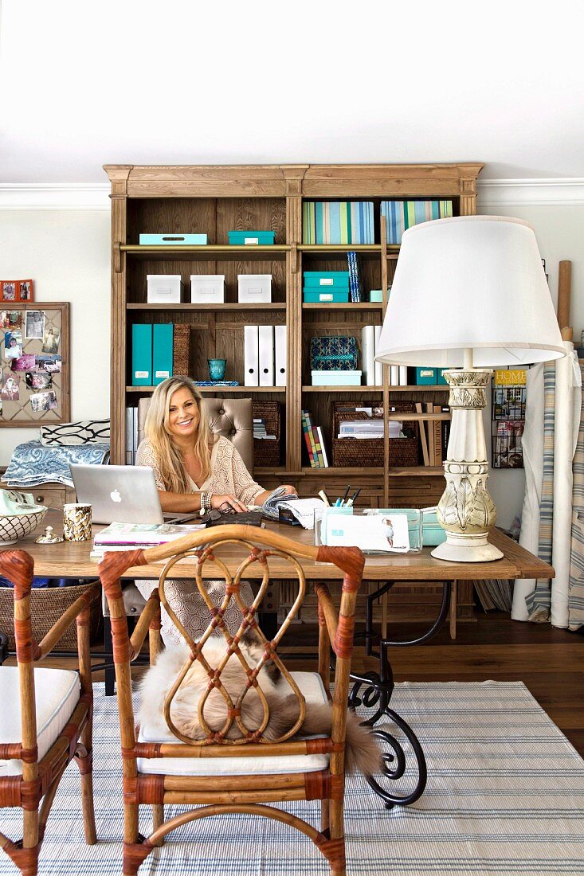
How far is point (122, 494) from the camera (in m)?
2.055
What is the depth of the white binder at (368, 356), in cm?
383.8
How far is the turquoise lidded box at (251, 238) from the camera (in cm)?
379.5
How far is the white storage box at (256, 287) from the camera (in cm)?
384.0
